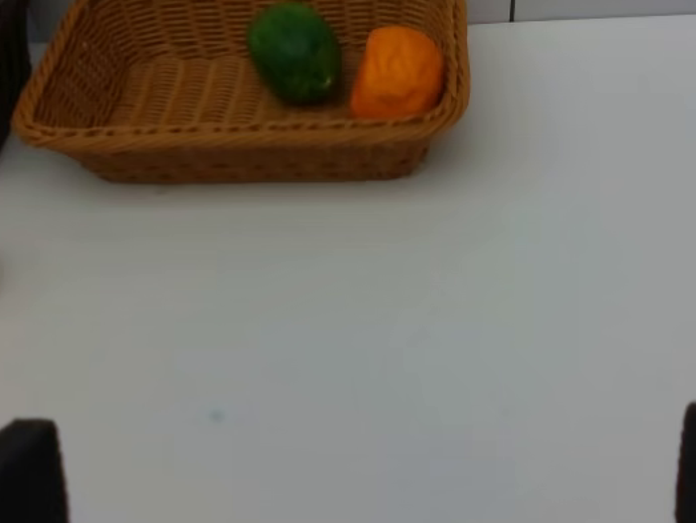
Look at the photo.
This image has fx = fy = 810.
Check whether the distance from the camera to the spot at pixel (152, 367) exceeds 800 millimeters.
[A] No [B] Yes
A
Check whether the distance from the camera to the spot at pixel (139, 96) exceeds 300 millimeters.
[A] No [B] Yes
B
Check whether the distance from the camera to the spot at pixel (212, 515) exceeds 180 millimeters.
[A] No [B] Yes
B
